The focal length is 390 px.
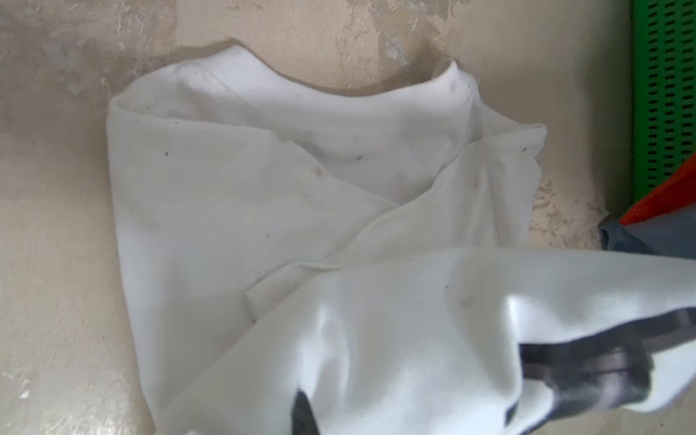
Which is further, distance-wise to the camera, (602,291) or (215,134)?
(215,134)

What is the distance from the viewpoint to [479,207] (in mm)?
283

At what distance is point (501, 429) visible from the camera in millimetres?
135

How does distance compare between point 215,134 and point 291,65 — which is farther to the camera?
point 291,65

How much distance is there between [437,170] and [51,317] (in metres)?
0.233

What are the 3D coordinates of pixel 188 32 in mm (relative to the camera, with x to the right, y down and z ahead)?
(-78, -85, 172)

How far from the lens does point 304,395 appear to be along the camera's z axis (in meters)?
0.093

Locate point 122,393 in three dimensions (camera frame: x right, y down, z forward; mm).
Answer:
(-107, 78, 171)

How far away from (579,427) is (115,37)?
1.581 ft

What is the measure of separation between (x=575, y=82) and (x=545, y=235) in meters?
0.128

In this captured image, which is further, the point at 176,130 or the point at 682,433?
the point at 682,433

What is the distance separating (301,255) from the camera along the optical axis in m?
0.219

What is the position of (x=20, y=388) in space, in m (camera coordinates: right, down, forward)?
(-0.139, 0.069, 0.146)

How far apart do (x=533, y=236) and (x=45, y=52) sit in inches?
14.08

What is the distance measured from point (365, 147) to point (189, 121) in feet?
0.357

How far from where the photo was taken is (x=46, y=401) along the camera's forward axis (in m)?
0.152

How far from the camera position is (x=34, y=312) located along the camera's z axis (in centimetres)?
14.6

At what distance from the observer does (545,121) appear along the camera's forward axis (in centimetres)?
34.9

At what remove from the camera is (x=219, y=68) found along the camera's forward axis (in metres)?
0.178

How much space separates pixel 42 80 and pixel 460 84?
0.773ft

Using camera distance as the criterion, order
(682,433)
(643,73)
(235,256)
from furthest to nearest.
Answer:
(682,433) → (643,73) → (235,256)

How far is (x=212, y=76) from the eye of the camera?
0.176m

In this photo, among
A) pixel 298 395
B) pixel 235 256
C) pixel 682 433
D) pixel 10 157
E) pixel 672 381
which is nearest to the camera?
pixel 298 395
